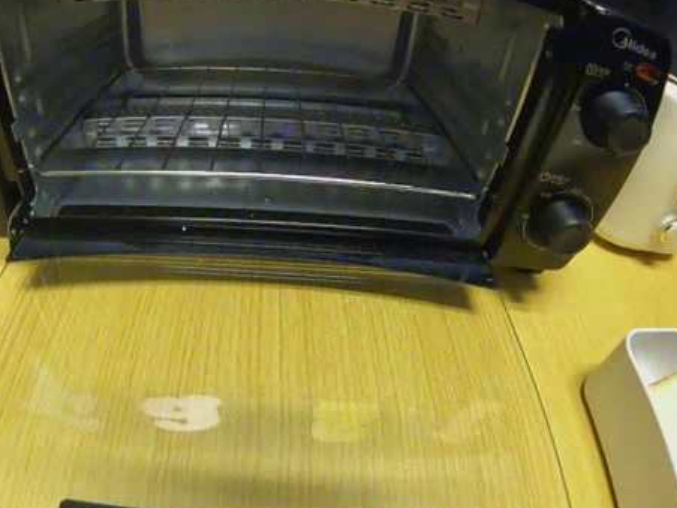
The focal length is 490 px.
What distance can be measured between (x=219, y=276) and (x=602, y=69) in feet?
0.723

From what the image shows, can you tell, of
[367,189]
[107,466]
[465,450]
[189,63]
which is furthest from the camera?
[189,63]

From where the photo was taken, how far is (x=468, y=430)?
0.646ft

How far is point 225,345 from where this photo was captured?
21.2 cm

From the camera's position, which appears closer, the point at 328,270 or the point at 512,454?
the point at 512,454

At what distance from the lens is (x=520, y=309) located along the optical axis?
262 mm

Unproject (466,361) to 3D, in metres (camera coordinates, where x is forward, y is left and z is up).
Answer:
(0.227, -0.065, -0.058)

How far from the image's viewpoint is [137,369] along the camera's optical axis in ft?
0.637

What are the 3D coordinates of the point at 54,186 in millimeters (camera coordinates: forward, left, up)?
(221, 148, 47)

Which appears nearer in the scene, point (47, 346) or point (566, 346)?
point (47, 346)

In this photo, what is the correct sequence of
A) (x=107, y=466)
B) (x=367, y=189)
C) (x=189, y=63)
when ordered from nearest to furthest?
(x=107, y=466), (x=367, y=189), (x=189, y=63)

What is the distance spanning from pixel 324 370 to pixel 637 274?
0.261 metres

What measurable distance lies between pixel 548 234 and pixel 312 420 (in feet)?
0.509

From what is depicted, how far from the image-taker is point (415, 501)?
6.58 inches

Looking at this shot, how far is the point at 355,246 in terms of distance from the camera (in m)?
0.246

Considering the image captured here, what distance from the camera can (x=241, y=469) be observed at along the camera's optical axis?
16.6 cm

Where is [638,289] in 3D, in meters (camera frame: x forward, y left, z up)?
(0.300, -0.221, -0.019)

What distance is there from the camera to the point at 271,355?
212 millimetres

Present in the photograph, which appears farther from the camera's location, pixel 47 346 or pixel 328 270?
pixel 328 270

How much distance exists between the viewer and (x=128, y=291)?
0.747ft

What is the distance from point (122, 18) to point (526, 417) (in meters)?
0.413

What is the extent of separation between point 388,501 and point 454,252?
0.147 m

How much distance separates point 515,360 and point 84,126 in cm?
29.2
